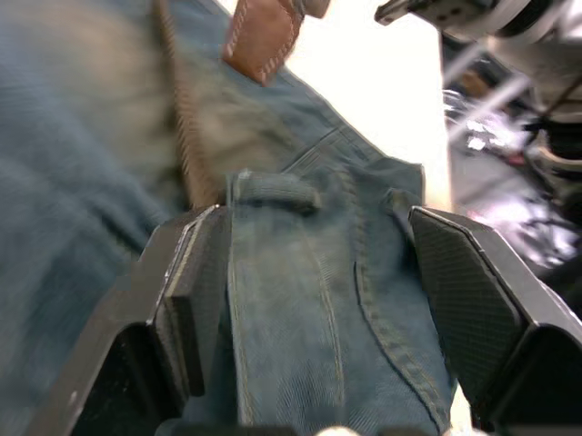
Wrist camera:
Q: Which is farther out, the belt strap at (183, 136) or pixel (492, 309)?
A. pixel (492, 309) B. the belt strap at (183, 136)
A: B
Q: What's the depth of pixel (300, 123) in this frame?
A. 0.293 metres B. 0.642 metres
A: A
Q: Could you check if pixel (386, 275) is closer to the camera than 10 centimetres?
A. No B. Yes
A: A
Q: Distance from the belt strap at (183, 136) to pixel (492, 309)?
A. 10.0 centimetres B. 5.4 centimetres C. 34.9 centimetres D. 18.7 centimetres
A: D
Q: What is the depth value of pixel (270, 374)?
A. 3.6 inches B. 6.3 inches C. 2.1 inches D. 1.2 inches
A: B
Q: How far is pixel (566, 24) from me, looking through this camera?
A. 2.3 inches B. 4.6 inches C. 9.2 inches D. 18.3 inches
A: C
